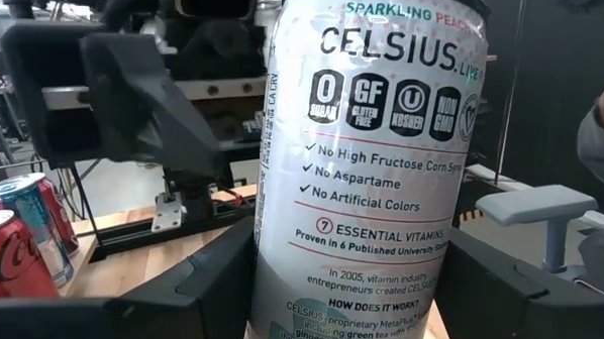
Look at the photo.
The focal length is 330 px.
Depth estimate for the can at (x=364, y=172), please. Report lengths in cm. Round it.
7
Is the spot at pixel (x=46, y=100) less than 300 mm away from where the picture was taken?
Yes
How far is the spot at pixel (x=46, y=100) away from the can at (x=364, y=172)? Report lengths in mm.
156
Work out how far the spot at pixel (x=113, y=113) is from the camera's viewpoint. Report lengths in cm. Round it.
15
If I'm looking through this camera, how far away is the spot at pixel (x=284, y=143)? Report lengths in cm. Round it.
7
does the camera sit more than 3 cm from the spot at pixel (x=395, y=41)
Yes
